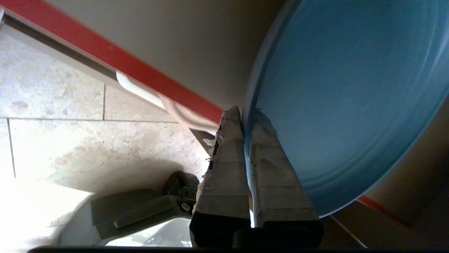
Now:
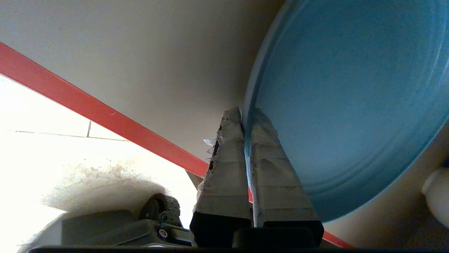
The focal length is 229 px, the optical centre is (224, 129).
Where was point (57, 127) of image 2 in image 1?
[74, 112]
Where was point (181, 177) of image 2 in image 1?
[198, 154]
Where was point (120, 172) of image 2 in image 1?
[139, 152]
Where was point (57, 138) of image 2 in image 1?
[75, 123]
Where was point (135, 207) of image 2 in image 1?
[157, 185]
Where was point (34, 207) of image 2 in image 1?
[64, 190]
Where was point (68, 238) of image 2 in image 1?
[97, 217]
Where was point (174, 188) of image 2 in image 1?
[193, 165]
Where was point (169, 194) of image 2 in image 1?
[188, 171]
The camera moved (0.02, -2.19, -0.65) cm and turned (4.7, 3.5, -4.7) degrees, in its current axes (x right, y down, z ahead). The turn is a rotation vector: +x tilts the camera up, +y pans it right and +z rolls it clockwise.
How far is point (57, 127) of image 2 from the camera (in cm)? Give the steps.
Match in image 1: (74, 112)
Lens distortion: small
With the camera's turn undone = (74, 112) rotated by (-4.7, -3.5, 4.7) degrees = (55, 117)
Shift in y = 117 - 127 = -10 px
Pixels from centre = 117 - 129 = -12 px
Depth = (focal length * move down - pixels from centre * move ahead) / shift = (229 * (-2.19) - (-12) * (-0.65)) / (-10) = (-501.51 - 7.8) / (-10) = -509.31 / (-10) = 50.9 cm
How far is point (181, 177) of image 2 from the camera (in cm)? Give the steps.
Match in image 1: (198, 154)
Lens distortion: small
With the camera's turn undone = (198, 154) rotated by (-4.7, -3.5, 4.7) degrees = (181, 171)
Shift in y = 171 - 177 = -6 px, too small to triangulate
Estimated depth ~ 75.1 cm
